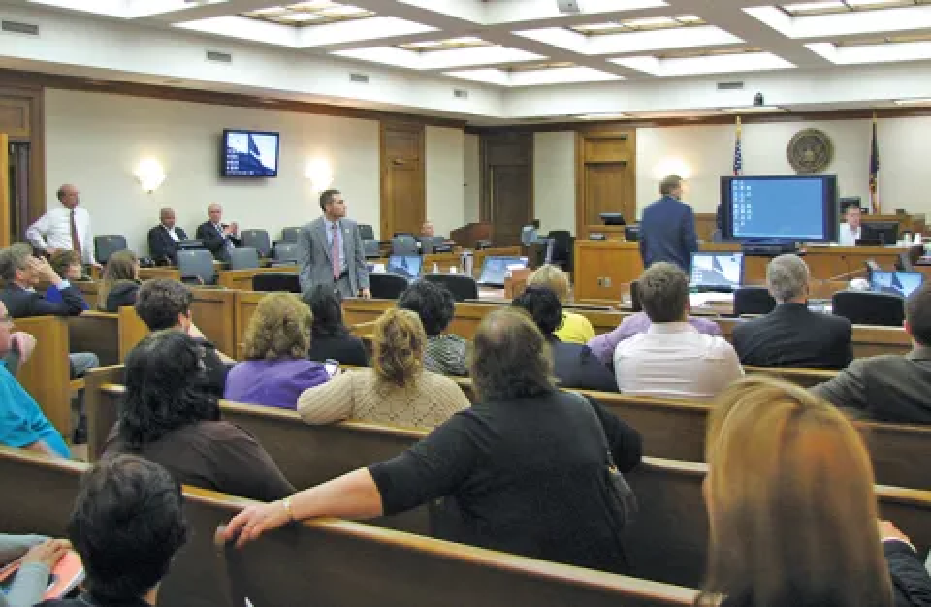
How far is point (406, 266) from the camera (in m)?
9.031
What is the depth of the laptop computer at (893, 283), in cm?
614.6
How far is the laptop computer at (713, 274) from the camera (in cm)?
698.4
